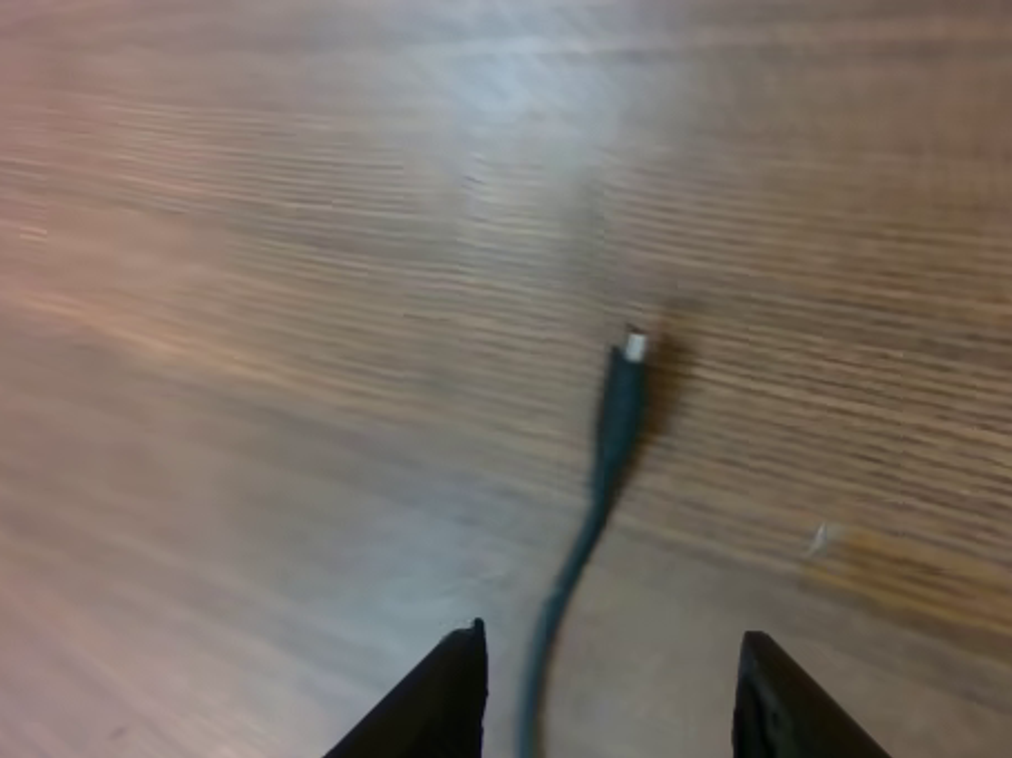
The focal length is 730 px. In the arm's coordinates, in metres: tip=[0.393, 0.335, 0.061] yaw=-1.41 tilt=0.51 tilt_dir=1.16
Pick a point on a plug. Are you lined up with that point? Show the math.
Plug: at (623, 400)
Going straight down, the gripper lands at: (750, 512)
Error right in the image ≈ -0.031 m
Error up in the image ≈ 0.023 m
Image right, in the arm's axes = (cos(yaw), sin(yaw)) = (cos(-1.41), sin(-1.41)) = (0.160, -0.987)
Image up, in the arm's axes = (-sin(yaw), cos(yaw)) = (0.987, 0.160)
Move = error right × image right + error up × image up = -0.031 × (0.160, -0.987) + 0.023 × (0.987, 0.160) = (0.018, 0.034) m
Goal = tip + move = (0.393, 0.335) + (0.018, 0.034) = (0.411, 0.369) m
Length of the move = √(0.018² + 0.034²) = 0.038 m
Lined up (within 0.02 m)? 0.038 ≥ 0.02, so no
